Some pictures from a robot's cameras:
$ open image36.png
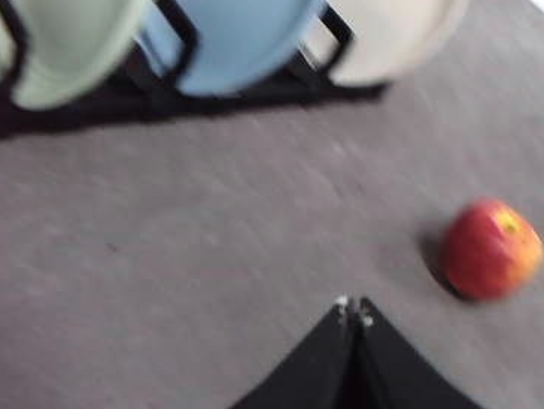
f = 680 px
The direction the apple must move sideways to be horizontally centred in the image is left.
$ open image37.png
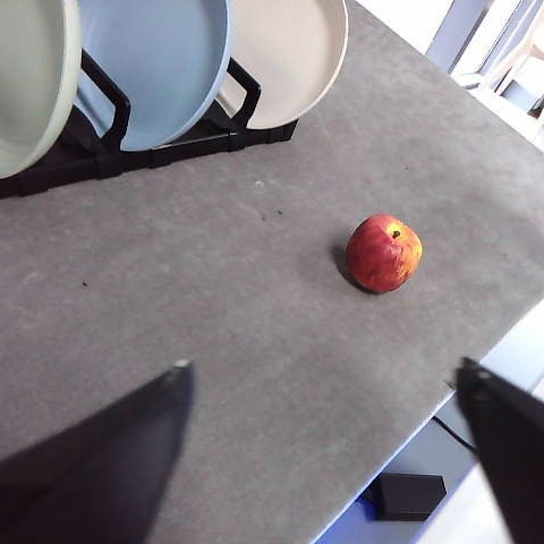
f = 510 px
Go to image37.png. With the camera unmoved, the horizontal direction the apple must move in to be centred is left.
